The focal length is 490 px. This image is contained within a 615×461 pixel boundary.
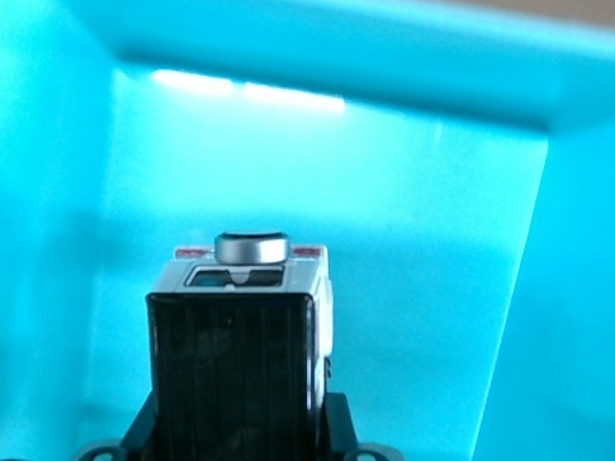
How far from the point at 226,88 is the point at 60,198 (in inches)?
3.75

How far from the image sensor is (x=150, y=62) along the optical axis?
0.759 feet

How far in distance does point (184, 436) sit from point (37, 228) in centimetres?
10.9

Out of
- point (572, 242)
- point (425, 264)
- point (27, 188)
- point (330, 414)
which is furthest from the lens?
point (425, 264)

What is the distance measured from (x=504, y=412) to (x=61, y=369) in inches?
8.84

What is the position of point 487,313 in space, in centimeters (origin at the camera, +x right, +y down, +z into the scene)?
(9.8, 4.5, 27.1)

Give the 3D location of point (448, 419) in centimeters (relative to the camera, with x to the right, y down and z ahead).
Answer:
(7.9, 10.7, 27.8)

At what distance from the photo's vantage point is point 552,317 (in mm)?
236

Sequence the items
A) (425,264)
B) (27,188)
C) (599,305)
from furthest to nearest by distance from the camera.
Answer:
(425,264) > (599,305) > (27,188)

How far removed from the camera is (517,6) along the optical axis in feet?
0.832

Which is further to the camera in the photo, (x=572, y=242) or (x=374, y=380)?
(x=374, y=380)

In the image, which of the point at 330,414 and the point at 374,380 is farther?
the point at 374,380

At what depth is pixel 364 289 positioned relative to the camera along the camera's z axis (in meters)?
0.264

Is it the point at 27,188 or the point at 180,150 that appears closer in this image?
the point at 27,188

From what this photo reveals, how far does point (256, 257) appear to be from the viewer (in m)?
0.136

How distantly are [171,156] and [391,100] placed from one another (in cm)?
11.3

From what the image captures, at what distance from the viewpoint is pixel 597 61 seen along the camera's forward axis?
0.157 metres

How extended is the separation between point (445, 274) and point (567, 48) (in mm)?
139

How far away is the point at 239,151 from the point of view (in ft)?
0.813

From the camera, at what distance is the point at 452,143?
0.257 meters

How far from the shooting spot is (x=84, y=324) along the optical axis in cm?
24.1

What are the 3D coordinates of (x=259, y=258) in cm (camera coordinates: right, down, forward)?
(-1.4, 0.8, 13.6)

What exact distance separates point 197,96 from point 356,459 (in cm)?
18.7
